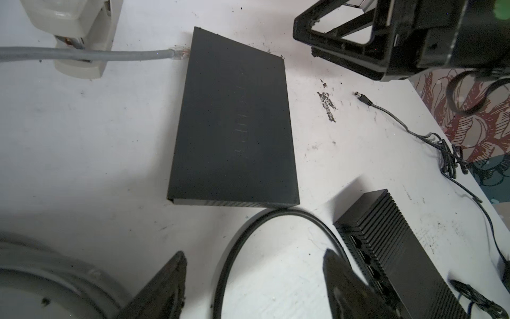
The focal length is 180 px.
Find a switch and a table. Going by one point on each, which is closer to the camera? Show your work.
Switch: pixel (234, 124), depth ≈ 15.5 cm
Table: pixel (82, 138), depth ≈ 13.1 cm
Compare the depths: 13.1 < 15.5
Answer: table
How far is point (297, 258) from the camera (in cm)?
16.0
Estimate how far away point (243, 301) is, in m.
0.13
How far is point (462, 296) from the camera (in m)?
0.22
